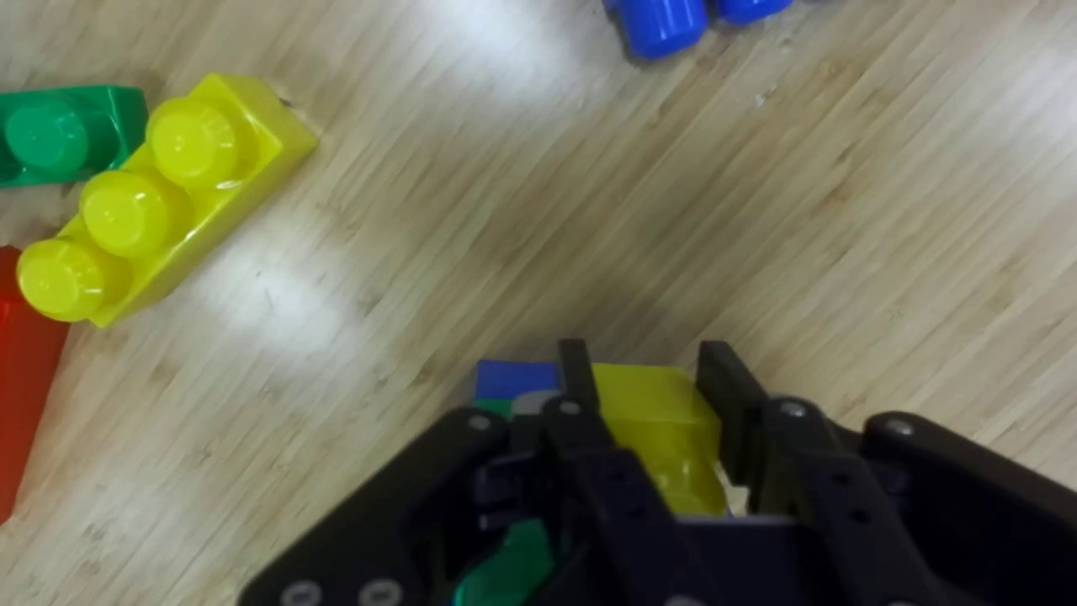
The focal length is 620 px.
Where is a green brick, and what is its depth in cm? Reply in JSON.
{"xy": [67, 140], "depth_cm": 19.8}
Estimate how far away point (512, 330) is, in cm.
25.6
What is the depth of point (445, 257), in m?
0.247
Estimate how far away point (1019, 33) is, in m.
0.228
